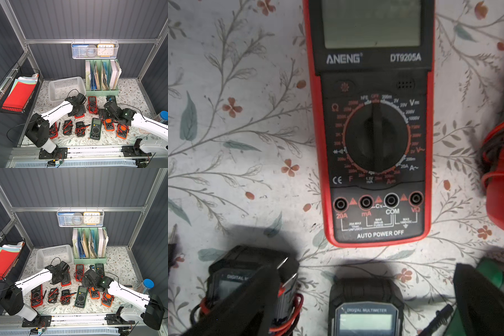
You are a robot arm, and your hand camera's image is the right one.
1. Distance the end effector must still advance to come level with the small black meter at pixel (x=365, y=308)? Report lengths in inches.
Looks like 1.1 inches.
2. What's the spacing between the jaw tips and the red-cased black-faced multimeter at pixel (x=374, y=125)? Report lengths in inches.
About 3.4 inches from the red-cased black-faced multimeter at pixel (x=374, y=125).
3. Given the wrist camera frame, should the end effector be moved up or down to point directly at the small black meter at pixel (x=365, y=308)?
The answer is down.
